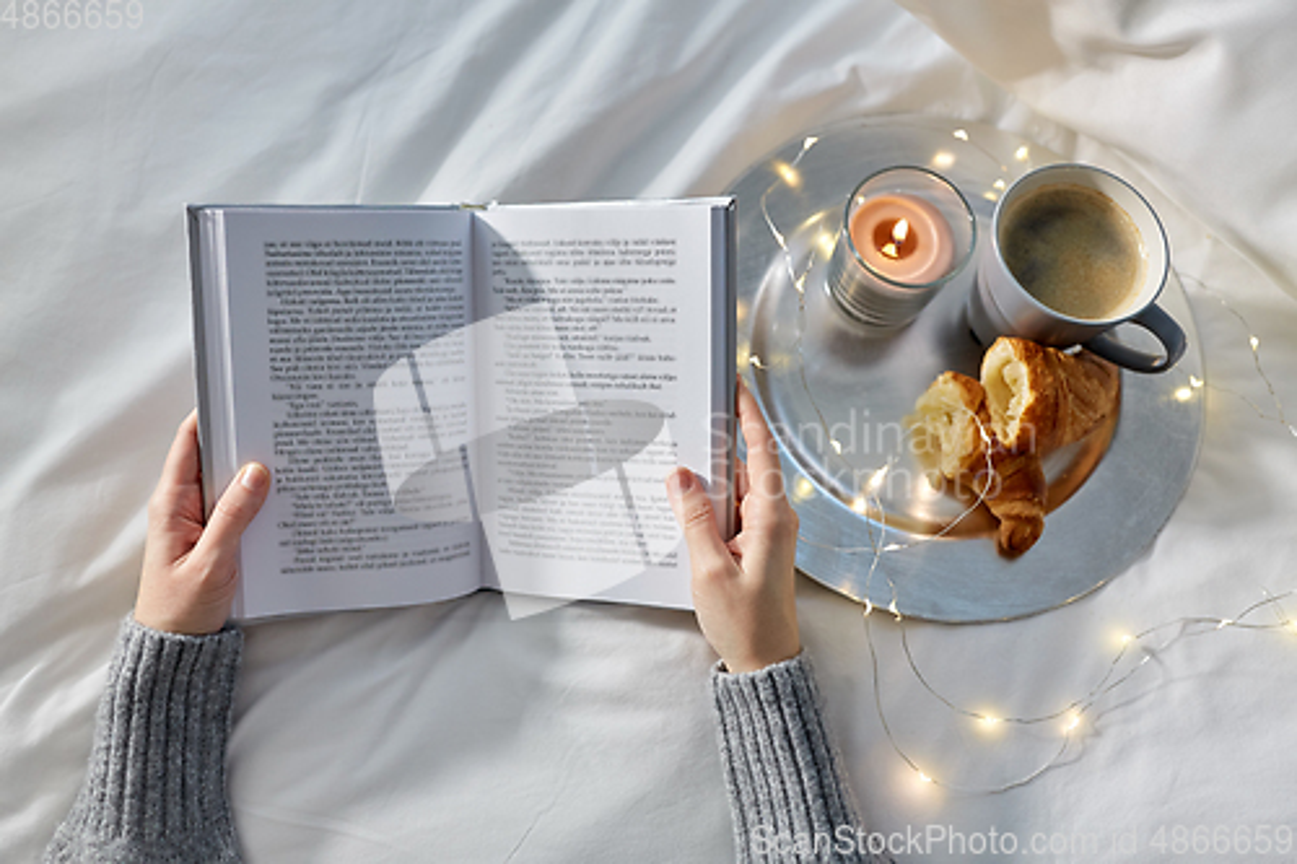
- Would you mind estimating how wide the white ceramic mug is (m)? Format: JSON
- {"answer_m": 0.108}
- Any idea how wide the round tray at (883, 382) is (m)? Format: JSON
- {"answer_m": 0.298}
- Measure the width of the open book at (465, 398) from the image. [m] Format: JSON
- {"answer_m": 0.276}
